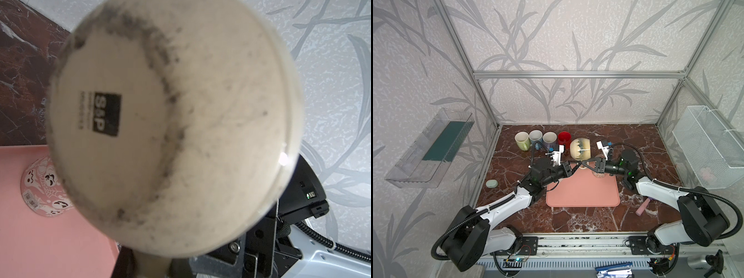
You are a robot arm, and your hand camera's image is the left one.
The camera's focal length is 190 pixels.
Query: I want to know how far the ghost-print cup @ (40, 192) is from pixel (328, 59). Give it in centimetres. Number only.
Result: 80.7
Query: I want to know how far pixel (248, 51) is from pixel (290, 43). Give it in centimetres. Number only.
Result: 74.2
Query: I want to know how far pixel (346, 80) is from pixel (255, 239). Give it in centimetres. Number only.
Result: 67.7
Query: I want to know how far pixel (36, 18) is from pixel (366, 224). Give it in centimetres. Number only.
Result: 102.4
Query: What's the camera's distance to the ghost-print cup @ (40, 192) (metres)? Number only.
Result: 0.218
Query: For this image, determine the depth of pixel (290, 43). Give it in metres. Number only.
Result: 0.669
